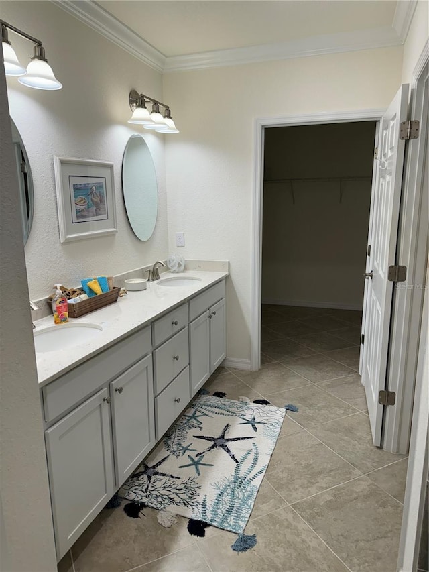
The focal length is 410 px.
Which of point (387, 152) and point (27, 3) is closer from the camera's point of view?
point (27, 3)

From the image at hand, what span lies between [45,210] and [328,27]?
7.10 feet

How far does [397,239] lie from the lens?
7.32 feet

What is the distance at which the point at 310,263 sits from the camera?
5.58 metres

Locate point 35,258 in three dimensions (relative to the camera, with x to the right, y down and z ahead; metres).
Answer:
(-0.91, -0.14, 2.08)

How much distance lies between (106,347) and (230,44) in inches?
93.7

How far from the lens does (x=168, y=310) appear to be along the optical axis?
2314 mm

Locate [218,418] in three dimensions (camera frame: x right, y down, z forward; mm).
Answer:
(30, 895, 2760)

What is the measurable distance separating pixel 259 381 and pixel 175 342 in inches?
44.5

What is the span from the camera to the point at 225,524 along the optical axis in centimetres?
187

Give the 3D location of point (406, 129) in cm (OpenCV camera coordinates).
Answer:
(99, -81, 210)

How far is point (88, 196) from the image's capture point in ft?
8.02

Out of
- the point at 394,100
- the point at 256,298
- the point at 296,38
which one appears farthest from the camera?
the point at 256,298

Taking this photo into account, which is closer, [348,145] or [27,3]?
[27,3]

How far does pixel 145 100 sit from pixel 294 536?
2838 millimetres

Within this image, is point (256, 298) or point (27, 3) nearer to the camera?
point (27, 3)

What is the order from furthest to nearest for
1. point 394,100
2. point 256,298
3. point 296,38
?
1. point 256,298
2. point 296,38
3. point 394,100

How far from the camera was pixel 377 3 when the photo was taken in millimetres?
2354

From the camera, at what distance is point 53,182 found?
7.12 ft

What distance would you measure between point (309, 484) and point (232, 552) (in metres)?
0.59

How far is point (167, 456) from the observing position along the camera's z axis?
2.35 m

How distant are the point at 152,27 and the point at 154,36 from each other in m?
0.15

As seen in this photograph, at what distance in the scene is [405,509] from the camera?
56.4 inches
